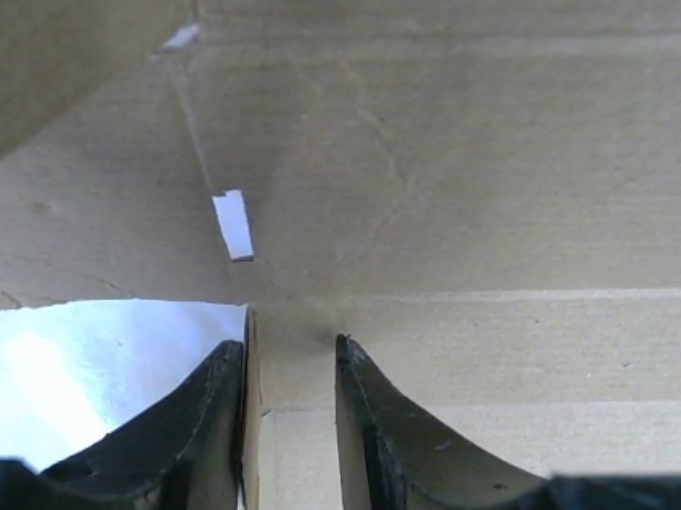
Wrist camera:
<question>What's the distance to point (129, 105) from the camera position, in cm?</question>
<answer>Somewhere near 7.9 centimeters.</answer>
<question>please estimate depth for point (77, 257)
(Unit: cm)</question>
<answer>I'd say 11.4 centimeters.</answer>
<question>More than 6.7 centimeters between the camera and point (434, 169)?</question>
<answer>Yes.</answer>
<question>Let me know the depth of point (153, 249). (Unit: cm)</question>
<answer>Estimated at 11.4 centimeters.</answer>
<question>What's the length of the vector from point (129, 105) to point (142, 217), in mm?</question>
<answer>Around 28 millimeters.</answer>
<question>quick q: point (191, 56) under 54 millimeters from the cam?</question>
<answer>No.</answer>
